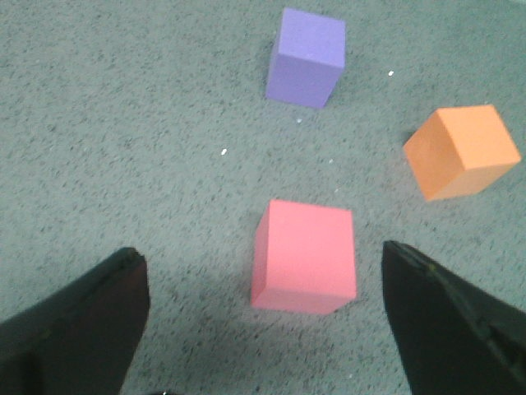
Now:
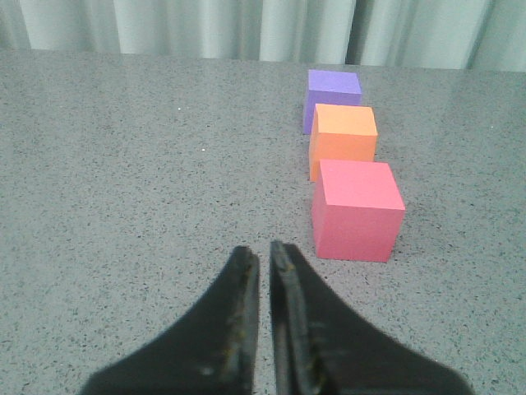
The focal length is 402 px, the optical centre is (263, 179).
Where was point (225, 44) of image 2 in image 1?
out of view
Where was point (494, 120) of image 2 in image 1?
[493, 93]
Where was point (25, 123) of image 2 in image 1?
out of view
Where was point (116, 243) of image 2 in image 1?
[9, 276]
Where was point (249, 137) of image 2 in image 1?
[196, 99]
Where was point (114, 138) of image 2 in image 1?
[12, 85]
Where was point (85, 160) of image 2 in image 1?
out of view
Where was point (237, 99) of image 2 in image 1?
[187, 21]
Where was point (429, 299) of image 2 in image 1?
[360, 368]
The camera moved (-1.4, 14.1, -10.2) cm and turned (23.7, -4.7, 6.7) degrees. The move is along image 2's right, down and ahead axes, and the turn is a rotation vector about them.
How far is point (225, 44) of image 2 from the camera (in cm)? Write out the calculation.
Match in image 1: out of view, so can't triangulate
Depth ≈ 67.9 cm
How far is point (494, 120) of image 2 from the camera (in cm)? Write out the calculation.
Match in image 1: (493, 93)
Lens distortion: small
With the camera's turn undone = (493, 93) rotated by (-23.7, 4.7, -6.7) degrees = (533, 232)
Disparity in y = 232 - 120 = 112 px
Pixels from centre = 232 - 179 = 53 px
Depth = (focal length * move down - pixels from centre * move ahead) / disparity = (402 * 14.1 - 53 * (-10.2)) / 112 = (5668.2 - (-540.6)) / 112 = 6208.8 / 112 = 55.4 cm
